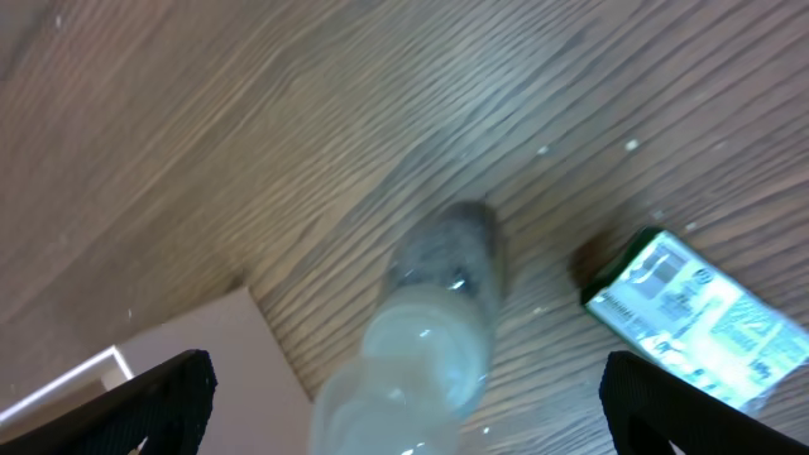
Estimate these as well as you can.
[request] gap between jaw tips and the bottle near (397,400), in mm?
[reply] Roughly 8 mm
